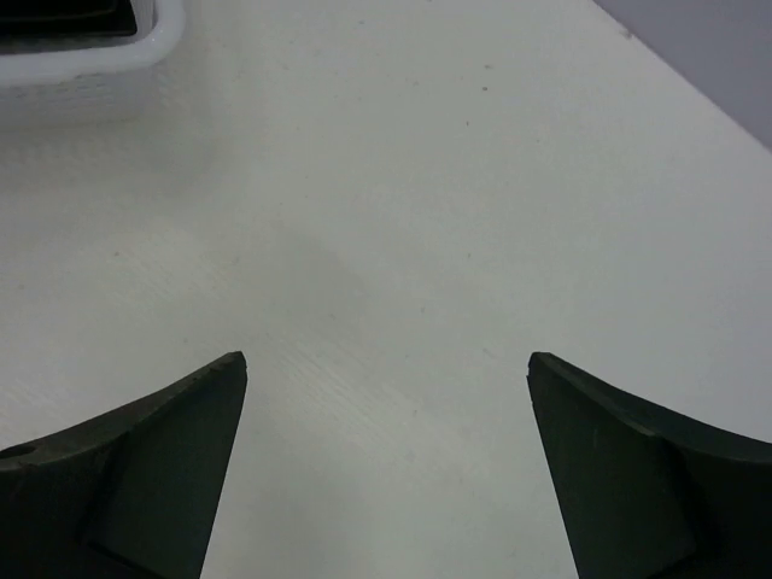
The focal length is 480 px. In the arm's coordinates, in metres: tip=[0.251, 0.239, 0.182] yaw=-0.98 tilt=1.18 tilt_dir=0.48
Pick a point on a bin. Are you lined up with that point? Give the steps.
Bin: pixel (71, 60)
Where the gripper would land if it went straight down: (316, 413)
Error right in the picture ≈ -0.143 m
Error up in the picture ≈ 0.167 m
Picture right, in the arm's axes = (cos(yaw), sin(yaw)) = (cos(-0.98), sin(-0.98)) = (0.557, -0.830)
Picture up, in the arm's axes = (-sin(yaw), cos(yaw)) = (0.830, 0.557)
Move = error right × picture right + error up × picture up = -0.143 × (0.557, -0.830) + 0.167 × (0.830, 0.557) = (0.059, 0.212) m
New position = tip + move = (0.251, 0.239) + (0.059, 0.212) = (0.310, 0.451) m
Distance to move = √(0.059² + 0.212²) = 0.220 m
Lined up (within 0.02 m)? 0.220 ≥ 0.02, so no
